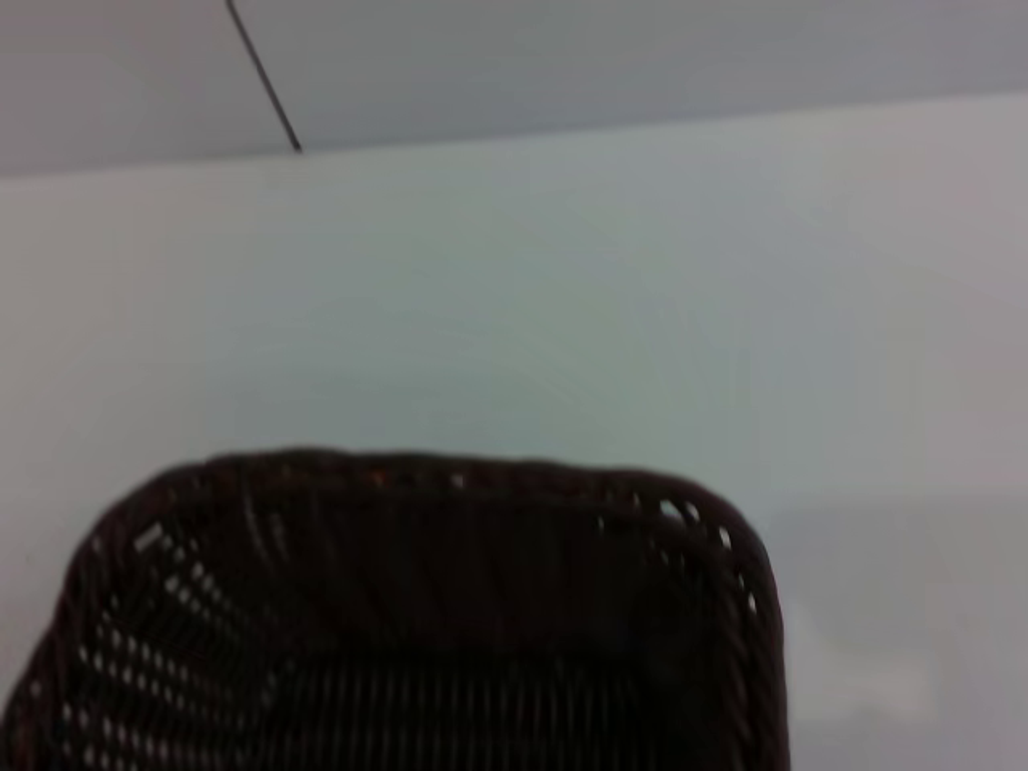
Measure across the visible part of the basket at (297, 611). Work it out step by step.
Physical size ≈ 21.4 cm
Edge pixels: (57, 611), (778, 611)
Size in the image = 778 − 57 = 721 px
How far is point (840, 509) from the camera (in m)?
0.37
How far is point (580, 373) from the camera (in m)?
0.41
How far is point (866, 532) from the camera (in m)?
0.36
